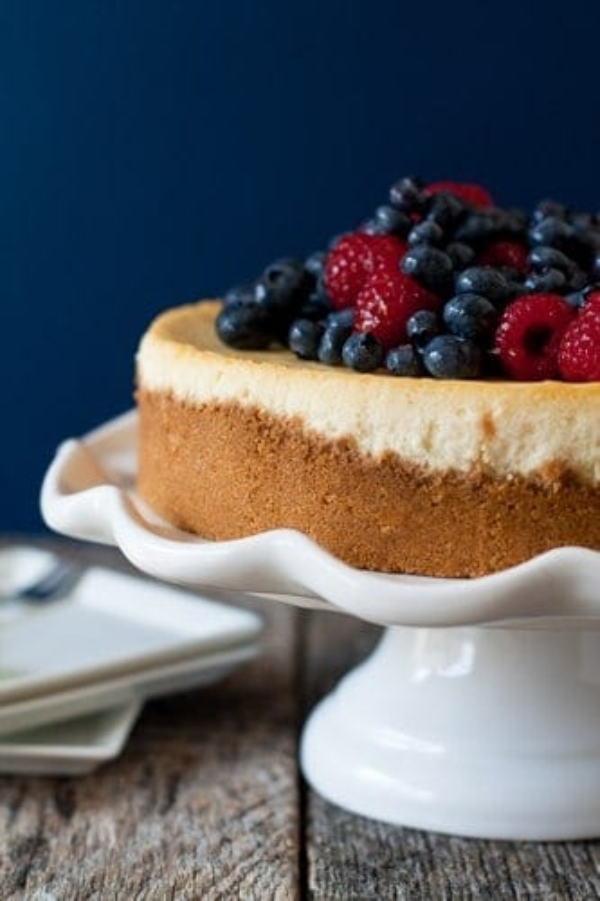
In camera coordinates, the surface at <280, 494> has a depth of 24.3 inches.
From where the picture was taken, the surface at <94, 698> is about 26.9 inches away.
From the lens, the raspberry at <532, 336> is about 23.8 inches away.
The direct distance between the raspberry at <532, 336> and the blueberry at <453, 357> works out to 0.8 inches.
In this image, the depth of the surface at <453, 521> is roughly 23.3 inches.
